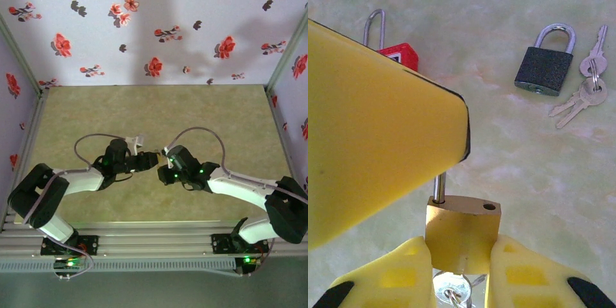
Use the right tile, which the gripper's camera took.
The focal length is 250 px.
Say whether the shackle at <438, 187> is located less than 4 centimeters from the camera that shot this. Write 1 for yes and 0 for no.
0

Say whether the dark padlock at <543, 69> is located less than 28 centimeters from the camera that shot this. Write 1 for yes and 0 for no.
1

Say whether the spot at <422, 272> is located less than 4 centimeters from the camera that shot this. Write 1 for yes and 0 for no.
0

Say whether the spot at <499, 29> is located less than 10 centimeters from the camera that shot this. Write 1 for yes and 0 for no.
0

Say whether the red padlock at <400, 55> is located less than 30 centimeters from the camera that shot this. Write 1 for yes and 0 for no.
1

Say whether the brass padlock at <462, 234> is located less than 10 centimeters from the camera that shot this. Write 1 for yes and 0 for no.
1

